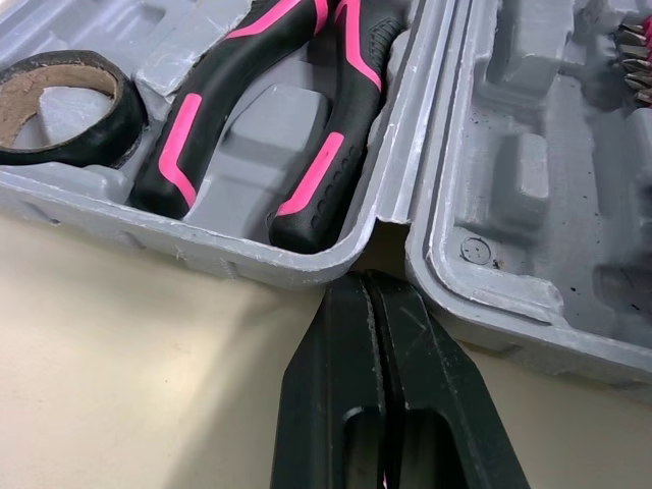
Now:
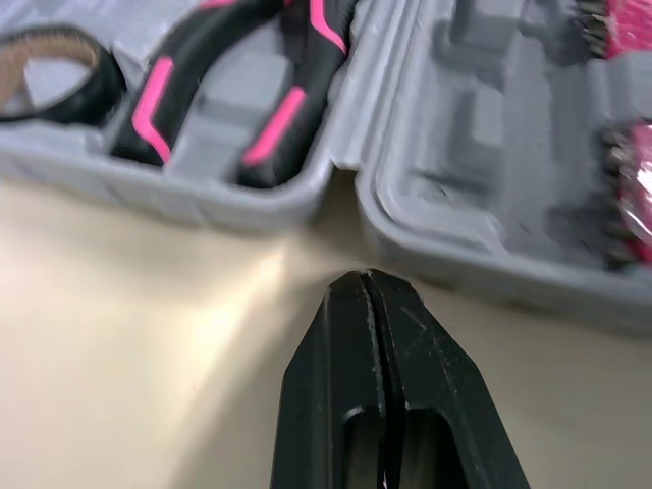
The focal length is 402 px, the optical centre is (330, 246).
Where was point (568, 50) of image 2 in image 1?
[607, 93]
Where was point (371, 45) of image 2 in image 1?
[412, 86]
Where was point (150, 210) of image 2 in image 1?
[172, 256]
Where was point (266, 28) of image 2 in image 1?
[294, 56]
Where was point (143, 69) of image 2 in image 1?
[167, 102]
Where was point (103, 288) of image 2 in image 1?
[121, 344]
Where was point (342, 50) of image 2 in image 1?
[379, 89]
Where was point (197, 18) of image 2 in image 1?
[225, 49]
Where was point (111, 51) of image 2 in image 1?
[133, 81]
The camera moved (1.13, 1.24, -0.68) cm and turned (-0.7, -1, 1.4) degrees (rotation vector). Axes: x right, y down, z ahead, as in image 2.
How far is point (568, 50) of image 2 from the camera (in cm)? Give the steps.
In image 1: (607, 93)
Lens distortion: small
Without the rotation = (607, 93) rotated by (0.7, 1, -1.4) degrees = (615, 78)
Shift in x = 615 - 568 = 47 px
Pixels from centre = 615 - 330 = 285 px
Depth = (focal length * move right - pixels from centre * move ahead) / shift = (402 * 1.13 - 285 * (-0.68)) / 47 = (454.26 - (-193.8)) / 47 = 648.06 / 47 = 13.8 cm
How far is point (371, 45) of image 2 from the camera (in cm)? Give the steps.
In image 1: (412, 86)
Lens distortion: small
Without the rotation = (412, 86) rotated by (0.7, 1, -1.4) degrees = (416, 78)
Shift in x = 416 - 371 = 45 px
Pixels from centre = 416 - 330 = 86 px
Depth = (focal length * move right - pixels from centre * move ahead) / shift = (402 * 1.13 - 86 * (-0.68)) / 45 = (454.26 - (-58.48)) / 45 = 512.74 / 45 = 11.4 cm
